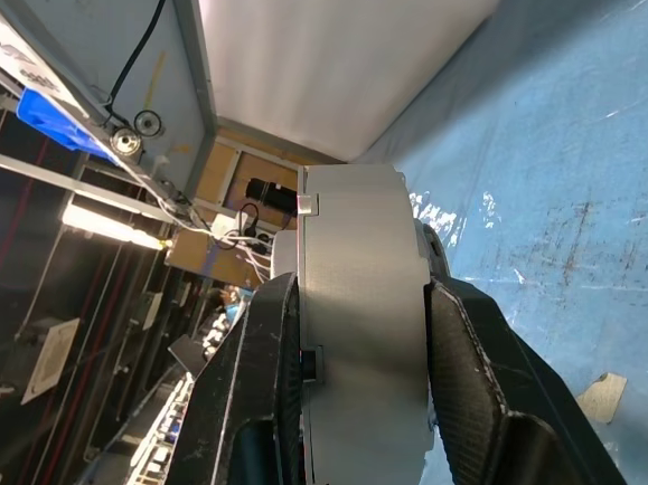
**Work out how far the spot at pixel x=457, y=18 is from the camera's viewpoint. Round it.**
60 centimeters

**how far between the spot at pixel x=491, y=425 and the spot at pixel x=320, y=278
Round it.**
4 centimeters

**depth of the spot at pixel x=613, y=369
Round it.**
22 centimeters

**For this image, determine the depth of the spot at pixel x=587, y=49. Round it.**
34 centimeters

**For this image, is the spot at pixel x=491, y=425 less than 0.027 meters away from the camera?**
no

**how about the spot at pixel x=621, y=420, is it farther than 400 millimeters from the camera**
no

